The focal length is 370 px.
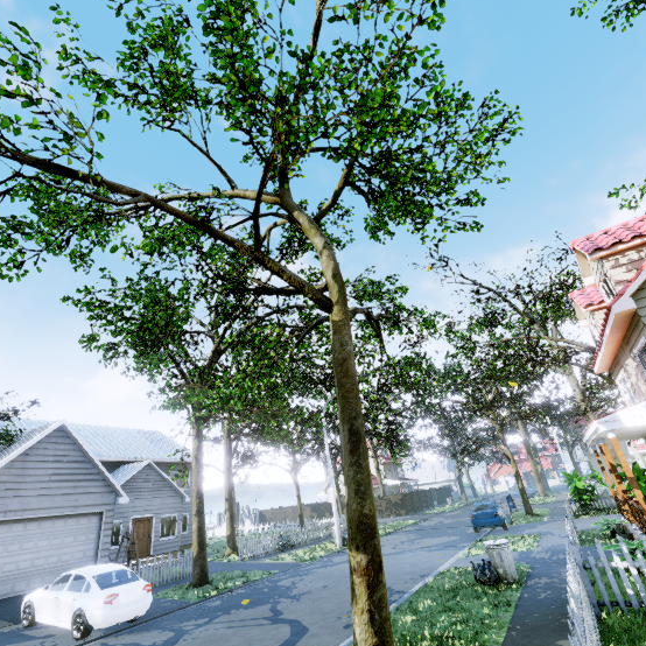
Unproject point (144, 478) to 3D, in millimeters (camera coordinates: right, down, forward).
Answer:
(-11565, 9886, 23851)

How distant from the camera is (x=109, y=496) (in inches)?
665

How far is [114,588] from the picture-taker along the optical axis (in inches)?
411

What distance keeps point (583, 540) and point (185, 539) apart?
25691 millimetres

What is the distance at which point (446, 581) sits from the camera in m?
11.5

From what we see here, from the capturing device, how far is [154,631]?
9.97 metres

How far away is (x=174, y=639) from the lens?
912 cm

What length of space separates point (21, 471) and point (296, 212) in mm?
14913

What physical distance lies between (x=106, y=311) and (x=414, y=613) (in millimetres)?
11060

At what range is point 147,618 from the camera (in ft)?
36.7

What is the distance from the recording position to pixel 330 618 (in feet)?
31.0

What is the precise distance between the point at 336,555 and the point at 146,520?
40.1 ft

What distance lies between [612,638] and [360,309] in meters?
7.40

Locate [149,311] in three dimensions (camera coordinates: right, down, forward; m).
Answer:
(-5.32, -0.38, 11.14)

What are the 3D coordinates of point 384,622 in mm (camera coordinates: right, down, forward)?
(851, 4246, 5560)

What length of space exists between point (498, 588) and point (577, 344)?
785 inches

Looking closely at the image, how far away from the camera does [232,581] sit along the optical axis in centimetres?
1493

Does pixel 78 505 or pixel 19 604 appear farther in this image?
pixel 78 505

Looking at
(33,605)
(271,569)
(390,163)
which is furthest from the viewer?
(271,569)

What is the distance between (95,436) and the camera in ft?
89.7

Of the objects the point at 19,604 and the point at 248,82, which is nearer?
the point at 248,82

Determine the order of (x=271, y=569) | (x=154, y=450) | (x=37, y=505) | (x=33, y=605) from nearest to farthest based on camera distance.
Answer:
(x=33, y=605)
(x=37, y=505)
(x=271, y=569)
(x=154, y=450)

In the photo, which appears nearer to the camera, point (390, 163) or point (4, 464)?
point (390, 163)
